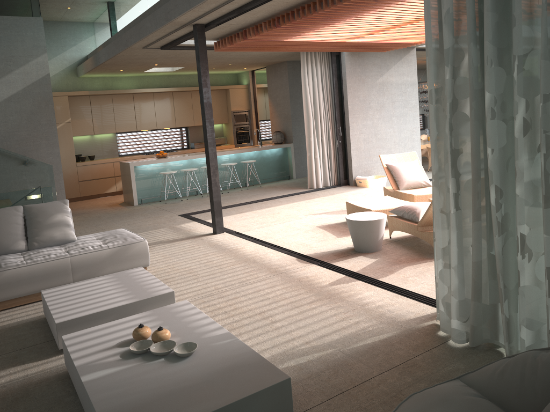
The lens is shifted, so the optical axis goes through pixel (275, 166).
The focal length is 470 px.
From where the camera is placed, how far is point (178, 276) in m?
5.04

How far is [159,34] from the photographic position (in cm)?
699

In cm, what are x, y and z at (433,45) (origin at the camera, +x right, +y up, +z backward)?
(103, 79, -310)

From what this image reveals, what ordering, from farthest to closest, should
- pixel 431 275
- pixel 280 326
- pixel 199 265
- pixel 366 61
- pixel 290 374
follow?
pixel 366 61 → pixel 199 265 → pixel 431 275 → pixel 280 326 → pixel 290 374

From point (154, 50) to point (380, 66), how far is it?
4.92 m

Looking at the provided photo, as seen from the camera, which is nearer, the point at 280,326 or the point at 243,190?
the point at 280,326

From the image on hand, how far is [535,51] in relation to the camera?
8.62 feet

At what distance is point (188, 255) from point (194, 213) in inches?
107

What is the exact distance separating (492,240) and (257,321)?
6.13 feet

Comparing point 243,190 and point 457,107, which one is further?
point 243,190

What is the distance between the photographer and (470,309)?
121 inches

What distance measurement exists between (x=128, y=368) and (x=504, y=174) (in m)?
2.44

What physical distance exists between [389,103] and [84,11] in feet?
23.5

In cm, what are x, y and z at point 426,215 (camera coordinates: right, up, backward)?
(164, -54, -513)

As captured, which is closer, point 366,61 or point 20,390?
point 20,390

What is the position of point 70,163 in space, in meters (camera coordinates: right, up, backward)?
(-4.77, 0.05, -11.08)

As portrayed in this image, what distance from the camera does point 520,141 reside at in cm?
266

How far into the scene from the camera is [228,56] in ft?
32.8

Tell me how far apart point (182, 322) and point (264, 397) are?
41.6 inches

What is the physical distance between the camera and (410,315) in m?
3.64

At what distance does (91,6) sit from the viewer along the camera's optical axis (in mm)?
10256

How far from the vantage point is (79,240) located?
5379mm

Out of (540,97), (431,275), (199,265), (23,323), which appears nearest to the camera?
(540,97)
